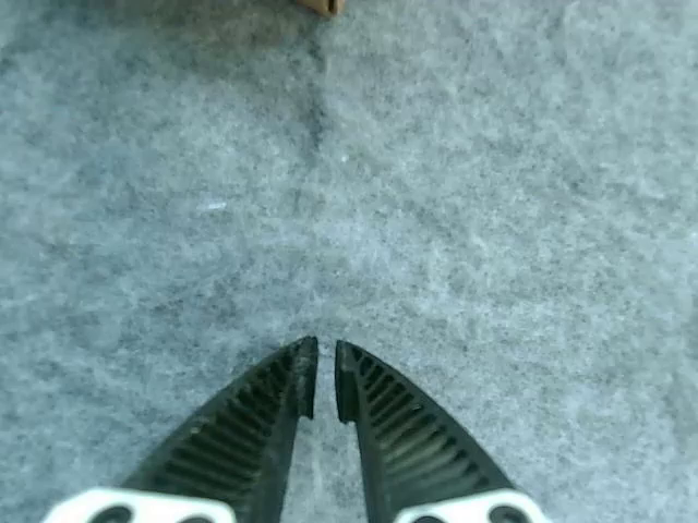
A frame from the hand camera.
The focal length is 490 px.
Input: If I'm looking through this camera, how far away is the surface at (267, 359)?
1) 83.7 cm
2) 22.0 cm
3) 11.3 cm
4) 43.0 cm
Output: 3) 11.3 cm
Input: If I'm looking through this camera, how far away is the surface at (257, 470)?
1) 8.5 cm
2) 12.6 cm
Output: 1) 8.5 cm
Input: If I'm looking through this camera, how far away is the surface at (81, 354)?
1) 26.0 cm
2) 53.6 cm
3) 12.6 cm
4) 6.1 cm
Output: 3) 12.6 cm
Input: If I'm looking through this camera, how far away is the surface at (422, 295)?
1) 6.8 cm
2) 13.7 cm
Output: 2) 13.7 cm
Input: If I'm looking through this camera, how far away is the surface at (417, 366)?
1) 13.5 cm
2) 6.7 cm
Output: 1) 13.5 cm
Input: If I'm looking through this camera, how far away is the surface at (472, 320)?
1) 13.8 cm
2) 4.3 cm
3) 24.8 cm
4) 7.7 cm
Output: 1) 13.8 cm
